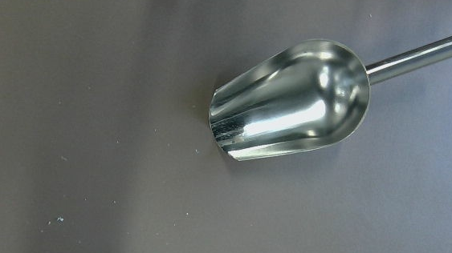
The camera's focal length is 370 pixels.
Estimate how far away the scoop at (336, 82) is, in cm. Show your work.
Actual span ≈ 8.8 cm
Edge pixels: (319, 40), (356, 129)
Apparent span = √((356 - 319)² + (129 - 40)²) = 96 px
Depth = focal length · actual span / apparent span = 370 · 8.8 / 96 = 33.9 cm
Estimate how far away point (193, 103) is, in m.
0.36
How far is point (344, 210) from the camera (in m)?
0.39
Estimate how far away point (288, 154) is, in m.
0.38
